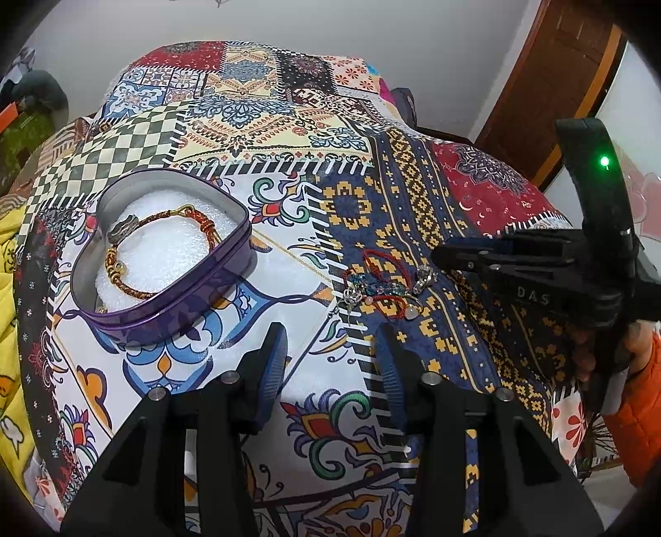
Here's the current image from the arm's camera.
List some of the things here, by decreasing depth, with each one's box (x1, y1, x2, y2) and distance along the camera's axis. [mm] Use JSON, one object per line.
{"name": "white foam pad", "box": [95, 190, 237, 312], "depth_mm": 106}
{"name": "purple heart-shaped tin", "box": [71, 169, 252, 345], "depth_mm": 97}
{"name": "red braided bracelet", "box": [105, 204, 221, 299], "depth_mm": 90}

